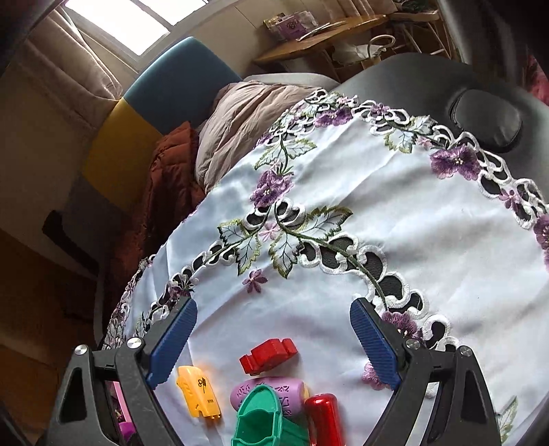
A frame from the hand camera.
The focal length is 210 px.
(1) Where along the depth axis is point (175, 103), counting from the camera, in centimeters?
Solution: 61.9 centimeters.
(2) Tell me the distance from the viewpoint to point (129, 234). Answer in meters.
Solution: 0.655 meters.
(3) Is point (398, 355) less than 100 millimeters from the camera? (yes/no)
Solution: Yes.
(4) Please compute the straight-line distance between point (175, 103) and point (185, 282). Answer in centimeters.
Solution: 71.4 centimeters.
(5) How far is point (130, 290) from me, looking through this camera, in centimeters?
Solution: 40.7 centimeters.
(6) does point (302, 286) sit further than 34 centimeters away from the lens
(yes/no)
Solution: No.
